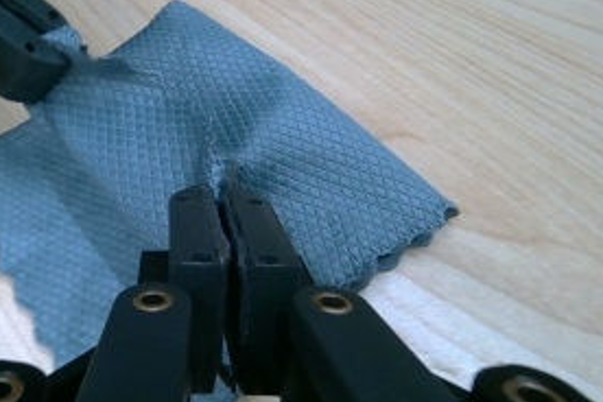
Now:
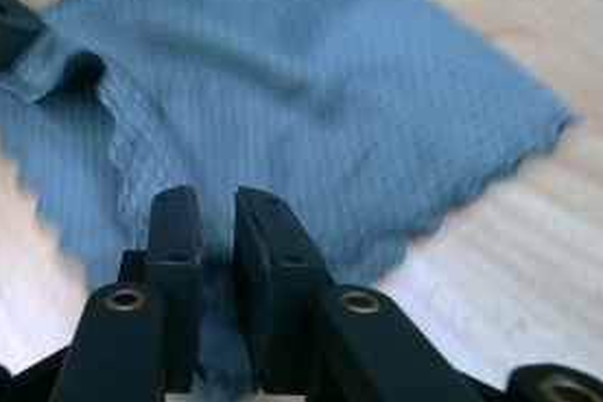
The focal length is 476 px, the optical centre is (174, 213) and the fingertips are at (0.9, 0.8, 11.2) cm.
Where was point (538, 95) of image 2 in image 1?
[424, 187]
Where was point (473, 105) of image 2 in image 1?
[375, 193]
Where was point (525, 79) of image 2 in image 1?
[413, 174]
